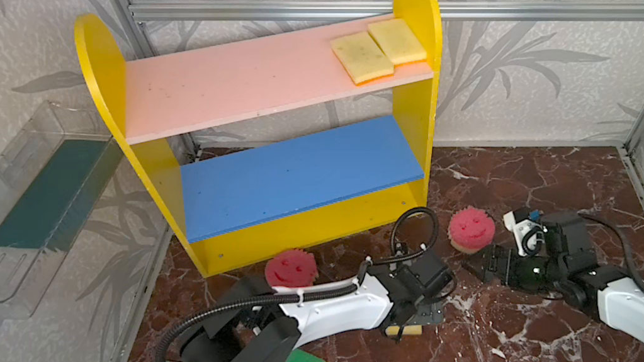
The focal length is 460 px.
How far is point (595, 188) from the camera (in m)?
1.152
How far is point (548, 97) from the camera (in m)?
1.181
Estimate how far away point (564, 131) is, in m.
1.267
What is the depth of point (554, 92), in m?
1.168
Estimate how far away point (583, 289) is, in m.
0.654
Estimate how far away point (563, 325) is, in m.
0.923
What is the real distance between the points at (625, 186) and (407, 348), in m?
0.689
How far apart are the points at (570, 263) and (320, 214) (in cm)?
49.1
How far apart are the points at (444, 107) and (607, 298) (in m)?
0.694
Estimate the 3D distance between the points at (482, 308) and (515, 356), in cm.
11.0
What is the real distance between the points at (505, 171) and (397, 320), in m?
0.644
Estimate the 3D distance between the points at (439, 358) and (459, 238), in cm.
25.9
